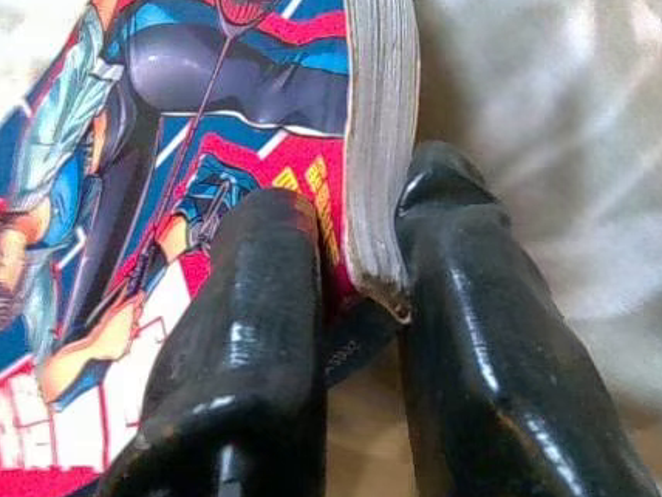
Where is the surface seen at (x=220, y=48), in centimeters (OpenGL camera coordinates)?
(-2.5, 4.5, -14.5)

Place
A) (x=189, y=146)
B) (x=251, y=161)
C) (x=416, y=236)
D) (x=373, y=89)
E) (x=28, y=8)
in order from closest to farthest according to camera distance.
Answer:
(x=416, y=236) → (x=373, y=89) → (x=251, y=161) → (x=189, y=146) → (x=28, y=8)

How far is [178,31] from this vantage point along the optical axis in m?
0.162

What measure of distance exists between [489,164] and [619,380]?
0.148ft

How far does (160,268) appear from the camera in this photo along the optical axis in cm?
14.9

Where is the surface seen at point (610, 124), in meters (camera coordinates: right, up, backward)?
(0.050, 0.022, -0.111)

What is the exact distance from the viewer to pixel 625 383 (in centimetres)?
10.5

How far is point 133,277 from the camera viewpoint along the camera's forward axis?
0.159 metres

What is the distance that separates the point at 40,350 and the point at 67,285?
0.028 meters

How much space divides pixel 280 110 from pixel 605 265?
0.067 metres

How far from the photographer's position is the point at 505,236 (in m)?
0.090

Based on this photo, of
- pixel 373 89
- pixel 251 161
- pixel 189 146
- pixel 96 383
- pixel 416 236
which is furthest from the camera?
pixel 96 383

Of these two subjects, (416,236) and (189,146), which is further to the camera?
(189,146)

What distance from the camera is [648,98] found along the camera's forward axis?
0.108 meters

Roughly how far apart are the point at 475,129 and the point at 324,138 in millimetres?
30

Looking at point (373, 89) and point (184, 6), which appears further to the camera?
point (184, 6)

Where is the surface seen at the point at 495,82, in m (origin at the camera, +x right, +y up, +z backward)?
(0.032, 0.032, -0.121)

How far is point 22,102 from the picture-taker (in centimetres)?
25.7

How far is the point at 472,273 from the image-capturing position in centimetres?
7.3

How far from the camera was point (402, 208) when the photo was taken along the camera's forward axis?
93 mm

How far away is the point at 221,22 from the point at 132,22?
5.1 cm

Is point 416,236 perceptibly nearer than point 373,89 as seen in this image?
Yes
